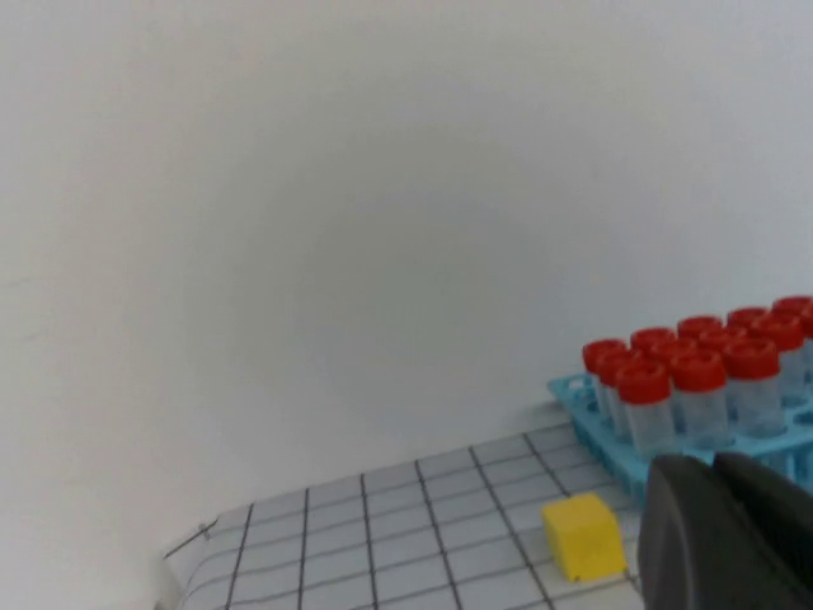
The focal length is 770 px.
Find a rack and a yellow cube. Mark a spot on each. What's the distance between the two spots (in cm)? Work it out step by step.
Rack: at (597, 439), depth ≈ 53.8 cm
Yellow cube: at (584, 538), depth ≈ 45.9 cm
Gap across the image ≈ 5.3 cm
Depth gap = 53.8 - 45.9 = 7.9 cm
Total distance = sqrt(gap across the image^2 + depth gap^2) = sqrt(5.3^2 + 7.9^2) = 9.5 cm
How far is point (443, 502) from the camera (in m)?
0.625
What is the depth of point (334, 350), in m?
0.681
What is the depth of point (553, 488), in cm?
60.2
